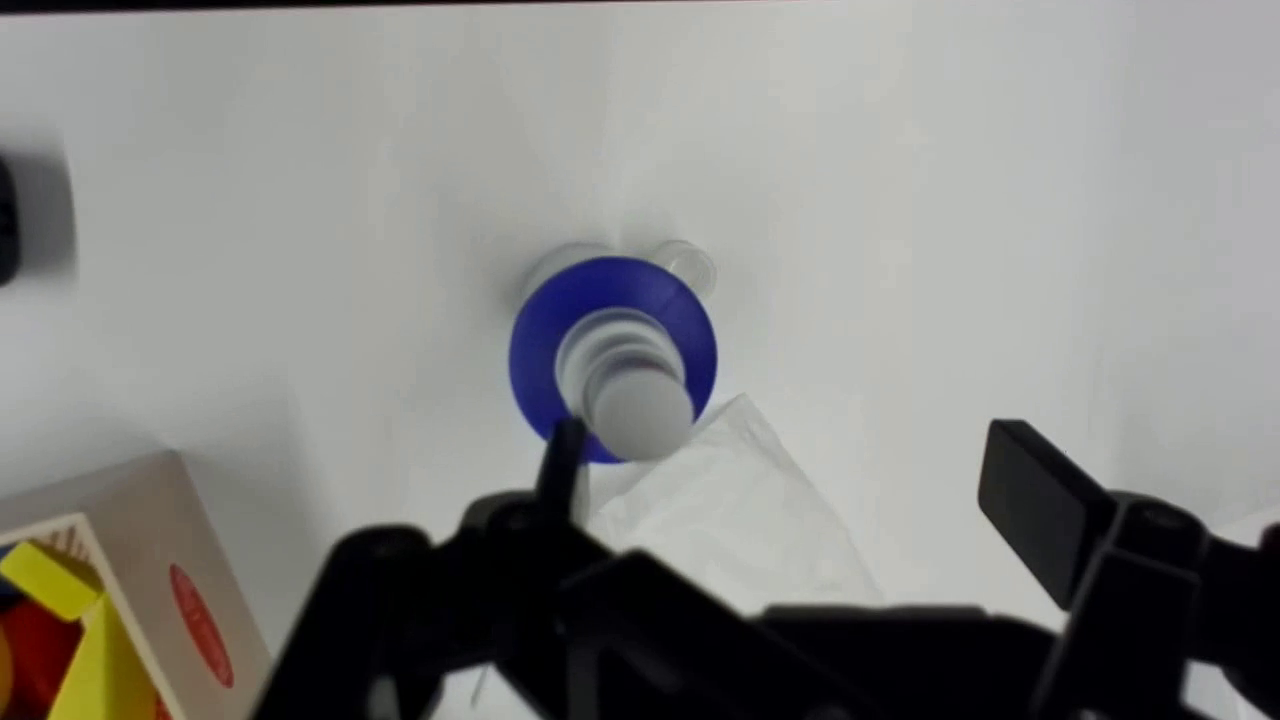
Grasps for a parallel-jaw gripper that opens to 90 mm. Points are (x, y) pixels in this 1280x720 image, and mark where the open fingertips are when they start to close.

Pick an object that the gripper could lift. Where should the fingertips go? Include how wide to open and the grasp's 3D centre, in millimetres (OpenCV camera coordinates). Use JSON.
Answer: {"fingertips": [[488, 371], [742, 390]], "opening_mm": 74, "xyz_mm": [-8, 5, 212]}

